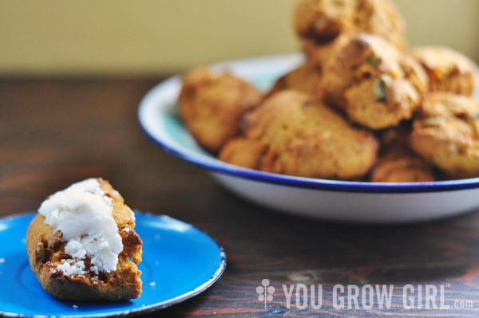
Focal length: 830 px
sensor-to-scone with white spread seen at (85, 244) distance = 0.390 metres
depth at the baked scone seen at (301, 139) = 0.491 metres
pixel (334, 174) z-depth = 0.482 metres
pixel (40, 151) depth from viewpoint = 0.655 metres
pixel (382, 135) camera depth = 0.502 metres
